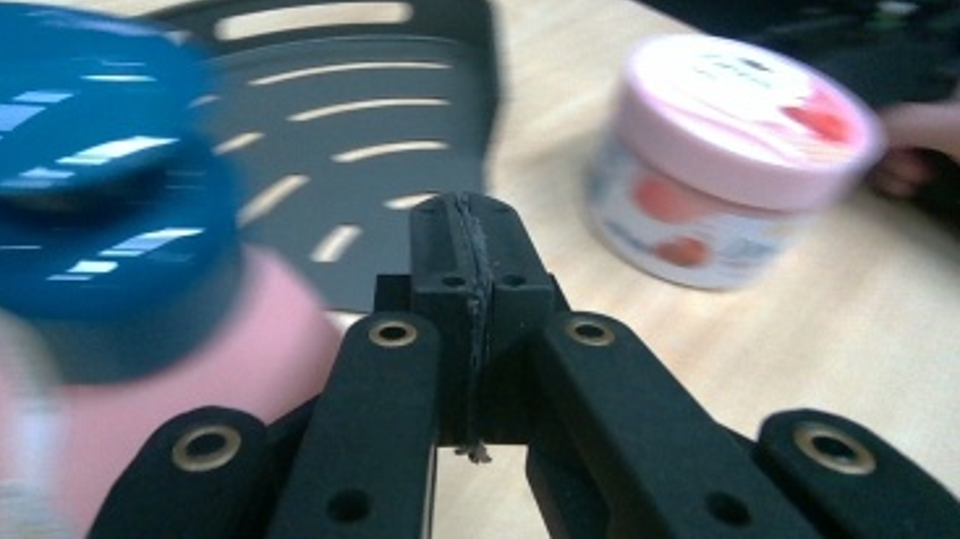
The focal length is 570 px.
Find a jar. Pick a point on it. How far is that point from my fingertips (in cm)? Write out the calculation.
Where the fingertips would meet: pixel (454, 263), depth ≈ 11.4 cm
Jar: pixel (741, 142), depth ≈ 20.3 cm
Ahead = object depth − fingertip depth = 20.3 − 11.4 = 8.9 cm
Right of the fingertips ≈ 11.1 cm
Down from the fingertips ≈ -3.7 cm
Distance = √(ahead² + right² + down²) = √(8.9² + 11.1² + (-3.7)²) = 14.7 cm
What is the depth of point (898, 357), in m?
0.234
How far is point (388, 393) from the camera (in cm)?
6.3
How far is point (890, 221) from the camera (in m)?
0.297
